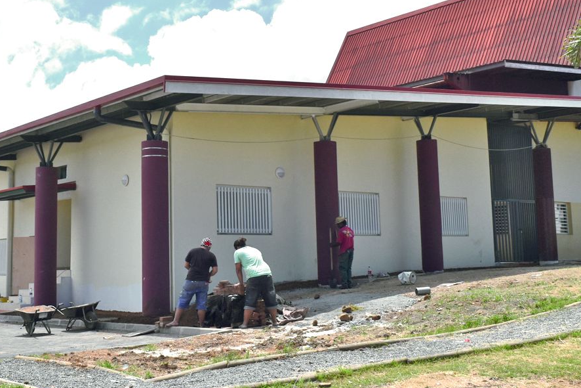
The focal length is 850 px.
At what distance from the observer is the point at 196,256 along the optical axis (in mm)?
15481

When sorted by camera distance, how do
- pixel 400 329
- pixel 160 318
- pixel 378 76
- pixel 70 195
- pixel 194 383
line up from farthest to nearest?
pixel 378 76 > pixel 70 195 > pixel 160 318 > pixel 400 329 > pixel 194 383

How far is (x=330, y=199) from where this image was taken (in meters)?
19.5

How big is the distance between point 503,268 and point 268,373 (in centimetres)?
1442

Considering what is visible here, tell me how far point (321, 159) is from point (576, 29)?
20.9ft

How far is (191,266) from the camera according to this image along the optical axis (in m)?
15.5

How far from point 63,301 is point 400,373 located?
14.2m

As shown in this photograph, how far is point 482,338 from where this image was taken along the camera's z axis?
11.2m

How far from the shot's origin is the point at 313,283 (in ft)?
65.0

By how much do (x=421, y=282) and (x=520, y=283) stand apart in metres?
2.65

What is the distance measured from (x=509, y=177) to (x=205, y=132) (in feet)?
32.5

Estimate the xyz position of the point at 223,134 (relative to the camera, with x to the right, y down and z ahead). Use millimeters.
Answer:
(-1519, -1346, 19249)

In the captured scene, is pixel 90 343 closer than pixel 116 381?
No

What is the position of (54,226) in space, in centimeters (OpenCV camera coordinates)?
(-574, 80, 2052)

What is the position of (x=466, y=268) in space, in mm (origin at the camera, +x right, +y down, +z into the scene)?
(4605, 1947, 22658)

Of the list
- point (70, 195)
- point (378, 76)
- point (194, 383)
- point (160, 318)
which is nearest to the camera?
point (194, 383)

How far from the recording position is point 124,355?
11.6 m

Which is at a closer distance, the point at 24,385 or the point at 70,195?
the point at 24,385

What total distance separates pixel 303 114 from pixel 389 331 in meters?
8.47

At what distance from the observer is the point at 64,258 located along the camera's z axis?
74.3 ft

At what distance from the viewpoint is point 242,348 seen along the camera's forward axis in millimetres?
11871

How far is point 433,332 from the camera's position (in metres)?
12.0
